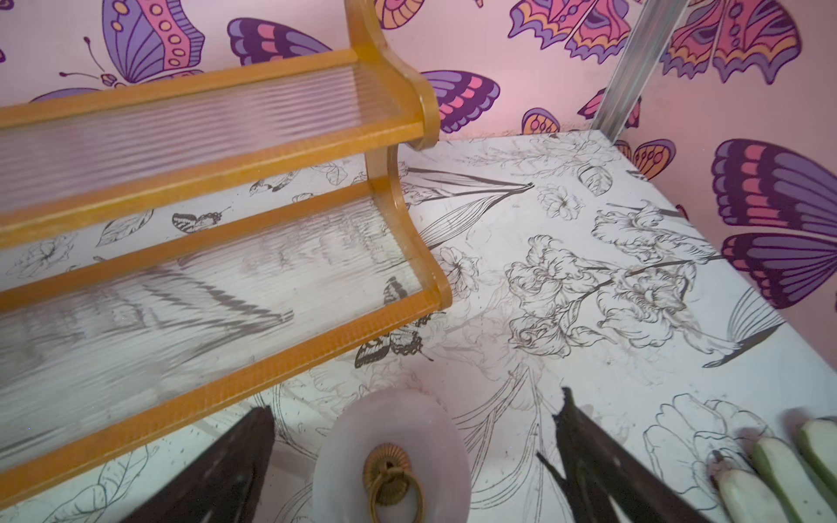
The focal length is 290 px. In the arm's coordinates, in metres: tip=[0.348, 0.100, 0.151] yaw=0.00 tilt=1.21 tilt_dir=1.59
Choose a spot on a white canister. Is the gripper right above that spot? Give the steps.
White canister: at (389, 456)
Where the gripper would land: (416, 459)
Error right in the picture: about -0.013 m
Error up in the picture: about 0.001 m
Picture right, in the arm's axes = (cos(yaw), sin(yaw)) = (cos(0.00), sin(0.00)) = (1.000, 0.000)
Picture up, in the arm's axes = (-sin(yaw), cos(yaw)) = (0.000, 1.000)
Move = error right * picture right + error up * picture up = -0.013 * (1.000, 0.000) + 0.001 * (0.000, 1.000) = (-0.013, 0.001) m
Goal = tip + move = (0.348, 0.100) + (-0.013, 0.001) = (0.335, 0.101) m
Distance to move = sqrt((-0.013)^2 + 0.001^2) = 0.013 m
Lined up (within 0.02 m)? 0.013 < 0.02, so yes
